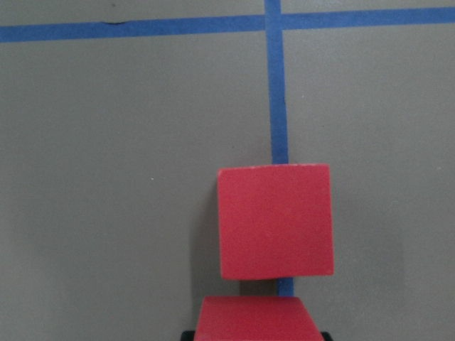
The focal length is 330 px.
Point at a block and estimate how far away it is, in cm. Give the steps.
Position in the image: (275, 209)
Edge pixels: (272, 165), (277, 277)
Size in the image = √((277 − 272)² + (277 − 165)²) = 112 px
True size ≈ 4.9 cm
Distance = focal length × true size ÷ size in the image = 330 × 4.9 ÷ 112 = 14.4 cm
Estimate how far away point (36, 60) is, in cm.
19.8
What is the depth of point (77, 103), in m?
0.197
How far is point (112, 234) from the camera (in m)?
0.194
